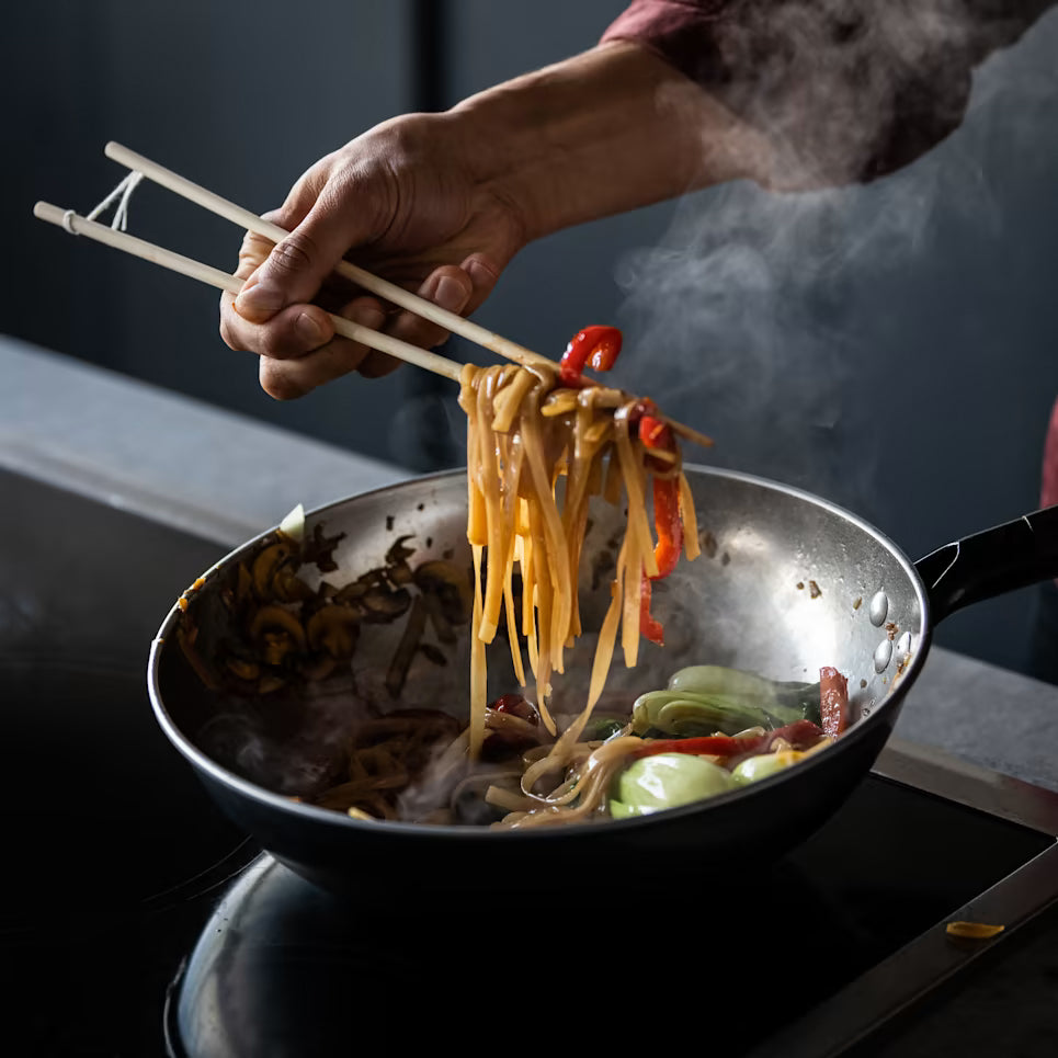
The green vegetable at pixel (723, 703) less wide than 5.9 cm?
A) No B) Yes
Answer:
B)
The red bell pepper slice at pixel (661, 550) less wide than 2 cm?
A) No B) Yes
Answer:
B)
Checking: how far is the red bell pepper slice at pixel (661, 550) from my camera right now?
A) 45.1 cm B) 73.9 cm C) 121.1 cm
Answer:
B)
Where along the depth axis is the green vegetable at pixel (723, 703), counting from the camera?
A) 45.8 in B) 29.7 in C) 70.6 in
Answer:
B)
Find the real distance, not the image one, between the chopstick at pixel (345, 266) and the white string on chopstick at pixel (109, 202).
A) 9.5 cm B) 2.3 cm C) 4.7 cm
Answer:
A)
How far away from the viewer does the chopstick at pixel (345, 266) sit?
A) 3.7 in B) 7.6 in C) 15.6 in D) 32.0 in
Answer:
D)
